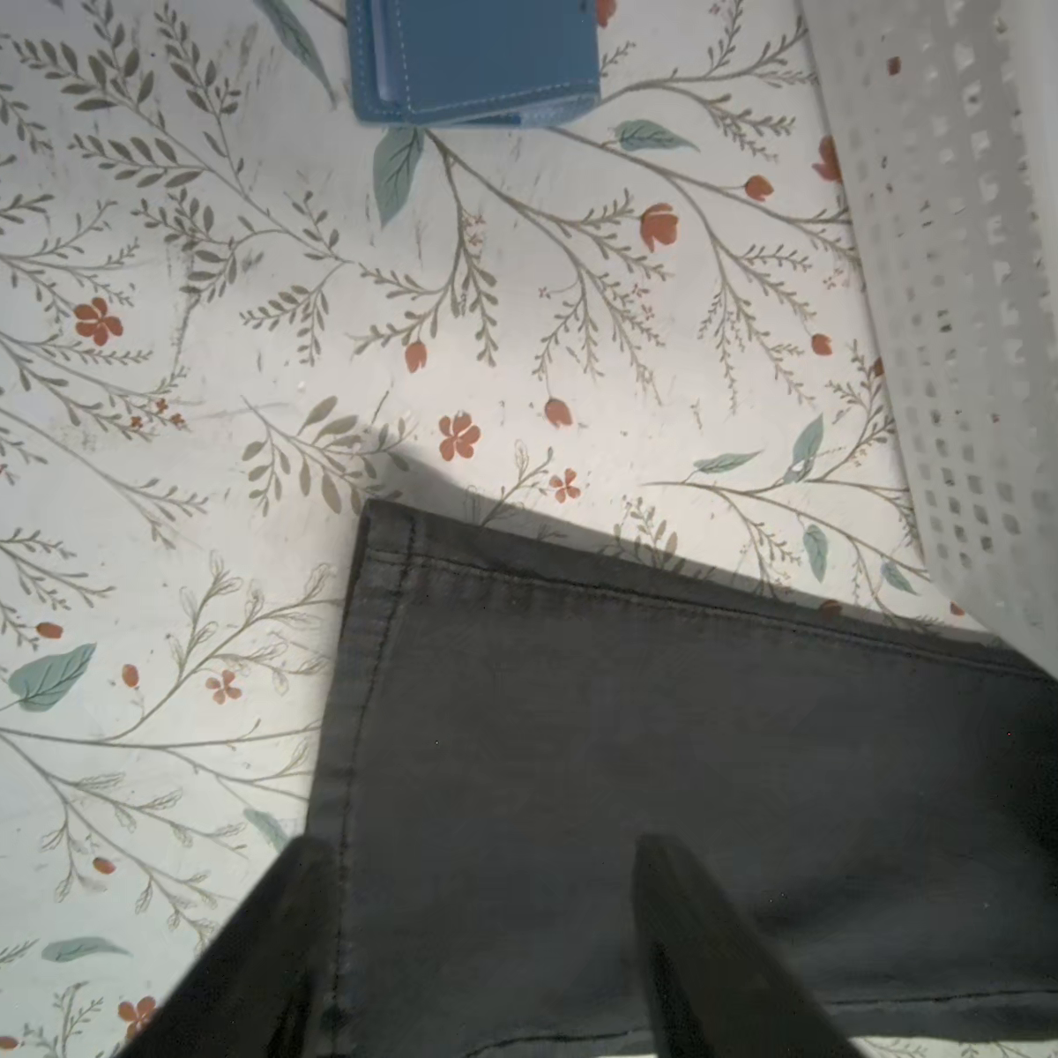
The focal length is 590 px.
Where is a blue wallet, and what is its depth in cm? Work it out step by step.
Position in the image: (446, 60)
Edge pixels: (351, 63), (599, 63)
Size in the image = 599 − 351 = 248 px
Physical size ≈ 8.1 cm
Depth = focal length × physical size / size in the image = 590 × 8.1 / 248 = 19.3 cm
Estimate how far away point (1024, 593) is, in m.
0.193
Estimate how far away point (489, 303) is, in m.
0.217
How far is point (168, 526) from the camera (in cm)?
21.2
